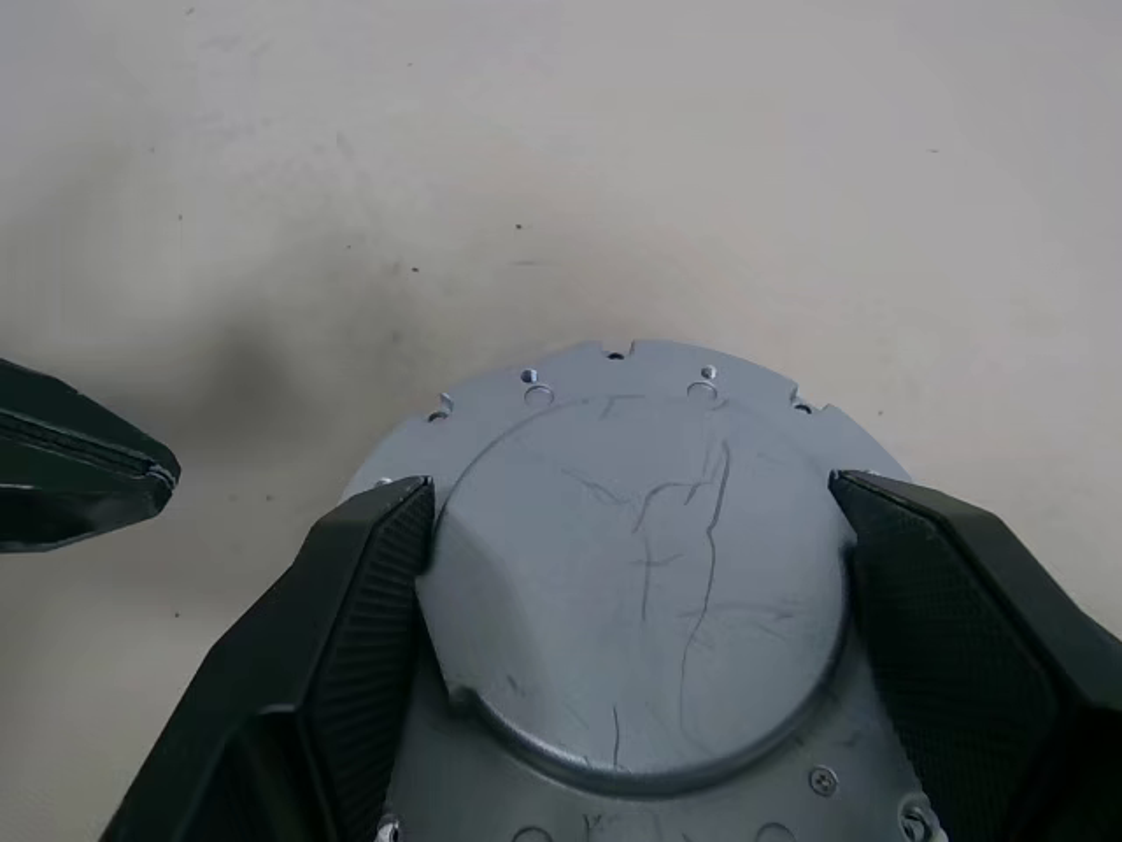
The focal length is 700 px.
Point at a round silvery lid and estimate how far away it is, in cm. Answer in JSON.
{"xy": [633, 586], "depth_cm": 8.7}
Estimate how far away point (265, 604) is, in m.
0.066
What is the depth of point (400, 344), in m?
0.164
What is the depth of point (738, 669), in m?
0.081
